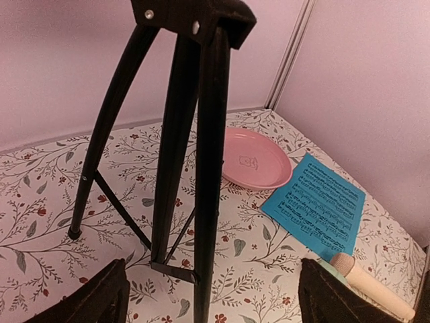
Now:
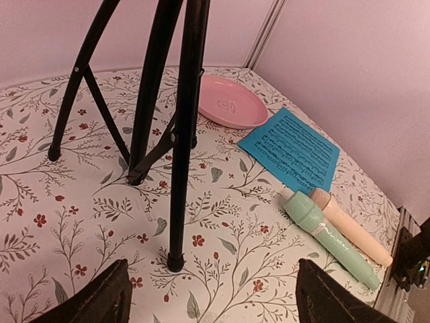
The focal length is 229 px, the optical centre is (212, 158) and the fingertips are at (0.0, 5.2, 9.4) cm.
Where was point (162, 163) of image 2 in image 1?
[184, 239]
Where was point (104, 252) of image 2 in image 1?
out of view
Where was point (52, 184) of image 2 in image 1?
[74, 265]
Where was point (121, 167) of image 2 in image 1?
[143, 246]
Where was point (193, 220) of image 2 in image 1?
[216, 299]
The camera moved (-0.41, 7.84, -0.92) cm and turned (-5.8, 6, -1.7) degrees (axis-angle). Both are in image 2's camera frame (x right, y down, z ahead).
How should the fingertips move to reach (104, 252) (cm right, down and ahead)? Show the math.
Match in image 1: out of view, so can't triangulate
Estimated depth ≈ 22.0 cm
Right of the camera ≈ -12.0 cm
Down from the camera ≈ 10.3 cm
Offset = (right, down, depth) - fingertips = (-12.0, 10.3, 22.0) - (0.0, 5.2, 9.4) = (-12.0, 5.1, 12.6) cm
Is that point where the fingertips would close? no
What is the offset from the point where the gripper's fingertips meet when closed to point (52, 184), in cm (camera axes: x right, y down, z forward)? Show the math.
Match in image 1: (74, 265)
Lens distortion: too large to triangulate
Estimated depth ≈ 24.7 cm
Right of the camera ≈ -21.0 cm
Down from the camera ≈ 3.4 cm
Offset = (right, down, depth) - fingertips = (-21.0, 3.4, 24.7) - (0.0, 5.2, 9.4) = (-21.0, -1.8, 15.3) cm
Is that point where the fingertips would close? no
